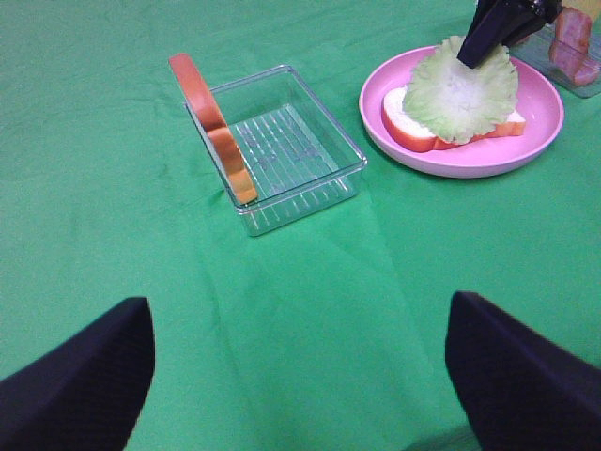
Operator: To fix the centring error on the plate near (489,157), should the camera be rotated right or left? Format: JSON
Robot: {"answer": "right"}
Operator: If the lettuce were slid sideways to the farther side edge of the photo, which edge would it reach, right or left? Format: JSON
Robot: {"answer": "left"}
